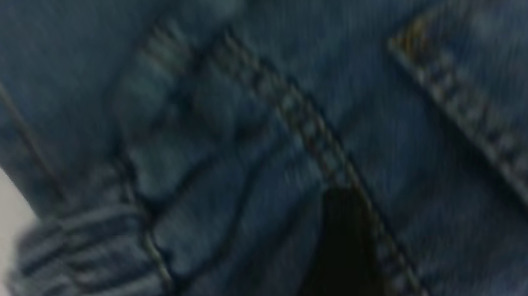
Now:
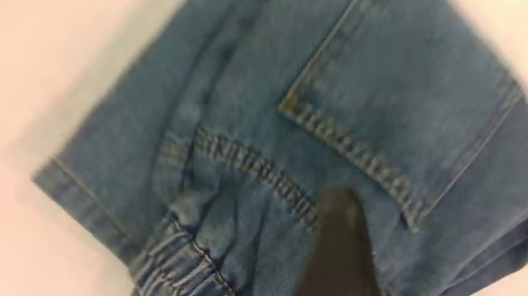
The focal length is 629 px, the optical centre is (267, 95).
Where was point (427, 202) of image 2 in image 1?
out of view
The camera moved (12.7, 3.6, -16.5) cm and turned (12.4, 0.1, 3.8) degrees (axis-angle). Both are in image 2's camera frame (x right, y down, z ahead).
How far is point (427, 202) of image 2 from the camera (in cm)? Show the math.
In image 1: out of view, so can't triangulate
Depth: about 38.1 cm
